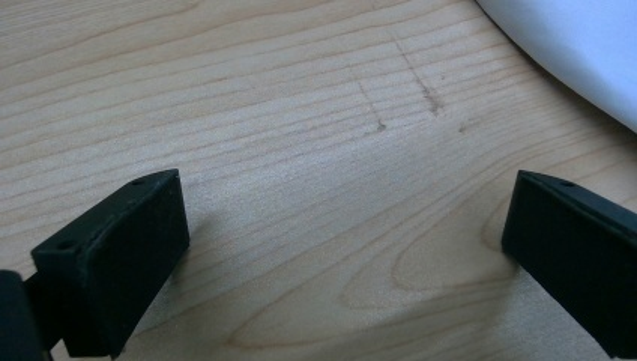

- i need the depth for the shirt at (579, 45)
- about 10.8 centimetres
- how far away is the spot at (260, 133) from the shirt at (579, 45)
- about 11.1 centimetres
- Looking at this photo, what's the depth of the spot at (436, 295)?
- about 9.0 centimetres
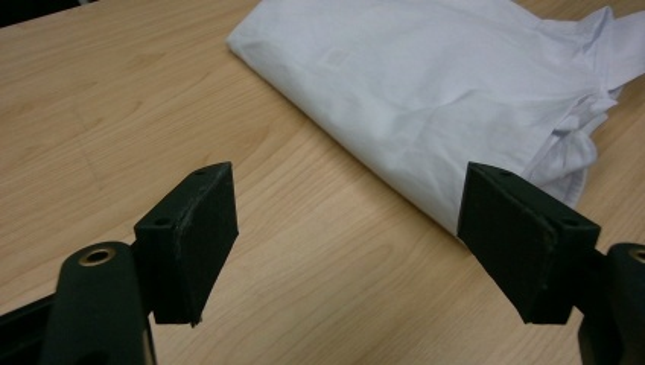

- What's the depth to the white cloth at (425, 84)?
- about 21.3 centimetres
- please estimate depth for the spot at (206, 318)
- about 16.5 centimetres
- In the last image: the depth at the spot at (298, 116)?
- about 26.0 centimetres
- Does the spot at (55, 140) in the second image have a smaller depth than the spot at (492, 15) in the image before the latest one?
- no
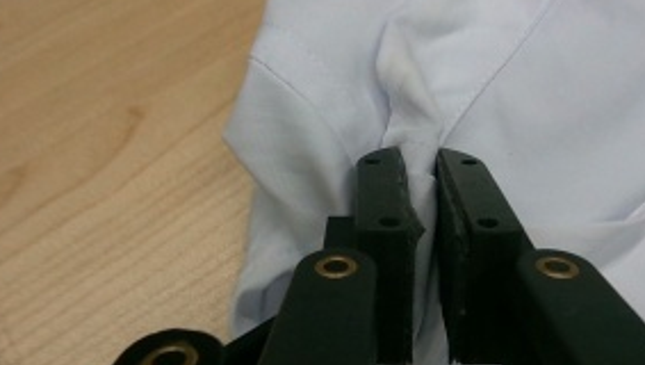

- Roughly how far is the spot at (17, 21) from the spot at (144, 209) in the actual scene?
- about 8.6 centimetres
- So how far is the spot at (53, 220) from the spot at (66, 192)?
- about 0.8 centimetres
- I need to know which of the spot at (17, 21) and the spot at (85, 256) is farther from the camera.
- the spot at (17, 21)
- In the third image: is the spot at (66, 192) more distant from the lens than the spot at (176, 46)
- no
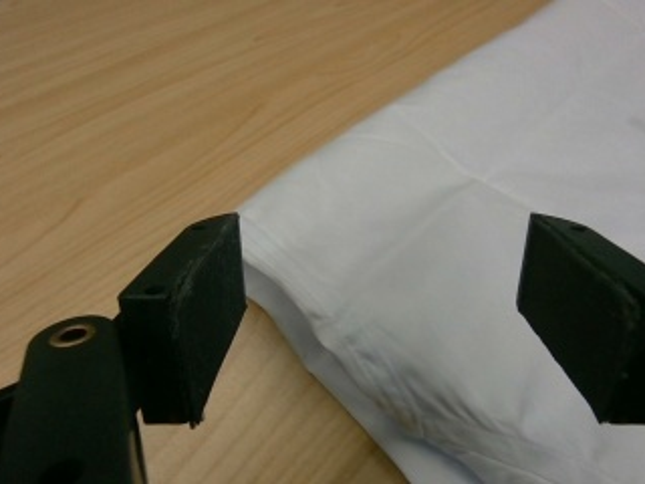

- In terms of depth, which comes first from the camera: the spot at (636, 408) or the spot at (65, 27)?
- the spot at (636, 408)
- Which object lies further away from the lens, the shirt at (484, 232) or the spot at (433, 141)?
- the spot at (433, 141)
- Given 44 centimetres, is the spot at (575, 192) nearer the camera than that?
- yes
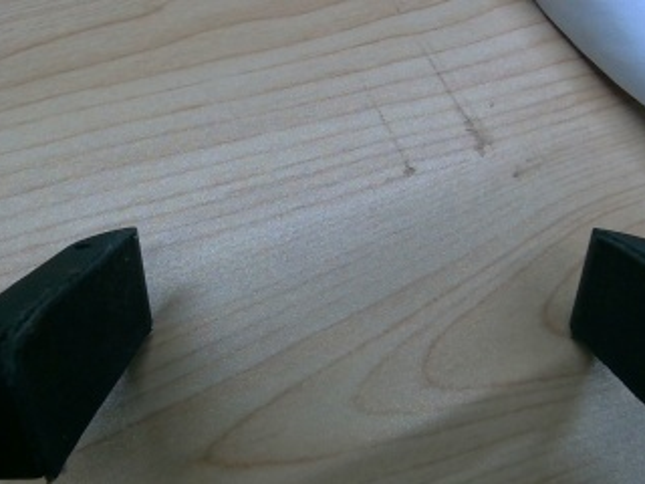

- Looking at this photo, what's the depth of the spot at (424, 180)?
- about 11.1 centimetres
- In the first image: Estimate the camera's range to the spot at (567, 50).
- about 10.9 centimetres
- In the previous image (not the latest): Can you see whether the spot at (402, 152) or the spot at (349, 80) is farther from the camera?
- the spot at (349, 80)
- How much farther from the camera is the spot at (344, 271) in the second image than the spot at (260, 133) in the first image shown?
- 6.7 centimetres
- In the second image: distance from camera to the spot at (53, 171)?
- about 23.2 centimetres
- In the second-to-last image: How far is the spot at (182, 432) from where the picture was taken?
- about 15.7 centimetres
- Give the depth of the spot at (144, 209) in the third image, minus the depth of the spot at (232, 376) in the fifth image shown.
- 3.9 centimetres
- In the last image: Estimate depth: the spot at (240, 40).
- about 13.1 centimetres
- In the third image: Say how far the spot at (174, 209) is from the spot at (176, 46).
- about 5.6 centimetres
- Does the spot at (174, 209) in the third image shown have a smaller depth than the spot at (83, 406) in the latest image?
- no
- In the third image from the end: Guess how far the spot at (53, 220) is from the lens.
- about 13.2 centimetres
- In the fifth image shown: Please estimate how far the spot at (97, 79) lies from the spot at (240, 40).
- about 4.3 centimetres
